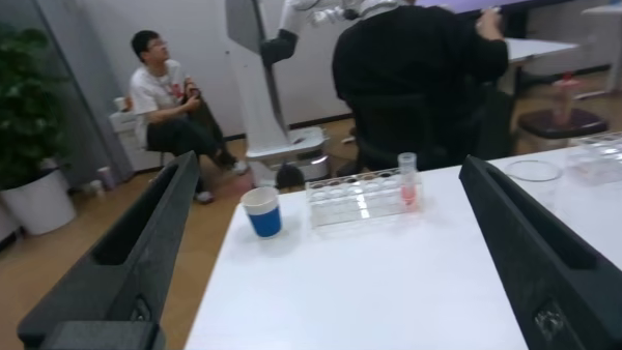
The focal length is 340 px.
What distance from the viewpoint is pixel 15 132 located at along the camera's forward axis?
2.08m

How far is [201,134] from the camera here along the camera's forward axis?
2.28 metres

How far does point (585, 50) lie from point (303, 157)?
10.292 feet

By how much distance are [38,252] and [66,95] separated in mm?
1324

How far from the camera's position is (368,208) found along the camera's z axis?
0.72m

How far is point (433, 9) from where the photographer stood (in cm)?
117.0

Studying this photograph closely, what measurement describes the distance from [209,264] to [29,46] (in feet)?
7.25

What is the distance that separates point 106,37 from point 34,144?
4.769ft

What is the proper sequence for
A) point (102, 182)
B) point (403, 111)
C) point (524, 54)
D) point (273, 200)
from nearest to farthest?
point (273, 200) < point (403, 111) < point (524, 54) < point (102, 182)

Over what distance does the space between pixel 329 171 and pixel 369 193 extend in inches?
66.73

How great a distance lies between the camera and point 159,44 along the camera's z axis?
218.0cm

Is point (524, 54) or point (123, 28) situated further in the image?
point (123, 28)

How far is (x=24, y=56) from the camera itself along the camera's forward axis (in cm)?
238.4

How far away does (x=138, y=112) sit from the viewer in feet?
7.34

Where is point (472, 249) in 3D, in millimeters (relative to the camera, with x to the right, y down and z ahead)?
(277, 127, 581)

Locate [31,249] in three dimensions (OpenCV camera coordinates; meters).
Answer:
(-1.973, 0.523, 2.272)

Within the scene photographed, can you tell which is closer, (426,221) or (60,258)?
(426,221)

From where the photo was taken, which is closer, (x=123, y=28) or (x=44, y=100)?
(x=44, y=100)

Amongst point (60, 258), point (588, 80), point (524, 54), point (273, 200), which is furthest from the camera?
point (588, 80)

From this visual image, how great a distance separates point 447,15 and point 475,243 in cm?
89.8

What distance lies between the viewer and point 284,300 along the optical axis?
0.55 meters

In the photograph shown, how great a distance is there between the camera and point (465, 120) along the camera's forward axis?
1258mm

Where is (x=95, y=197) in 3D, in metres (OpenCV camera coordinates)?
(-1.921, 0.199, 2.907)
